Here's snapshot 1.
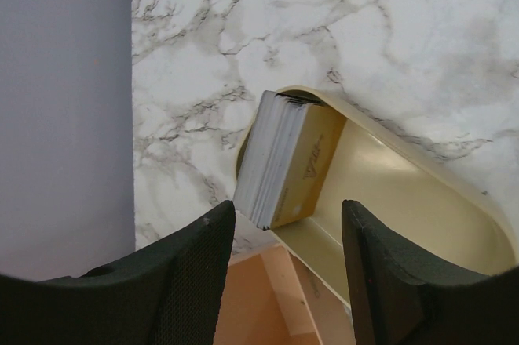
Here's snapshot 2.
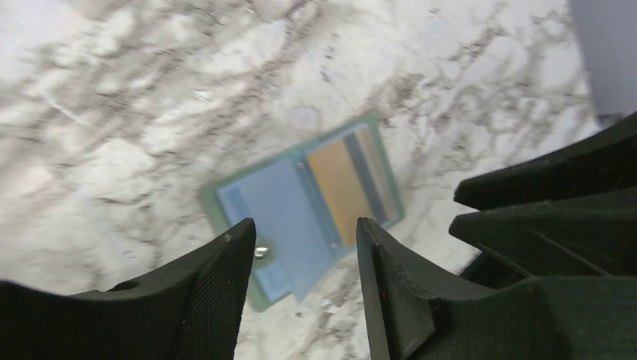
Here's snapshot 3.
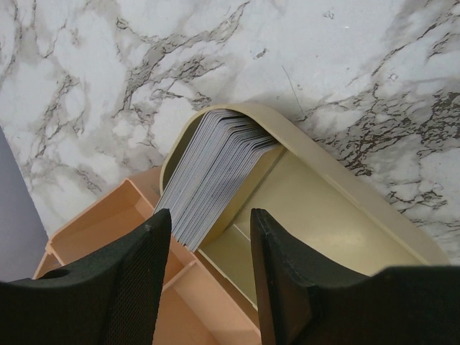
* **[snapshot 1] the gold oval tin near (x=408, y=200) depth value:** 23 cm
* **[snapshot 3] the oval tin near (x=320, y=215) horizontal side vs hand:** right
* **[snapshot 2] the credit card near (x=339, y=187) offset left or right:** 2 cm to the right
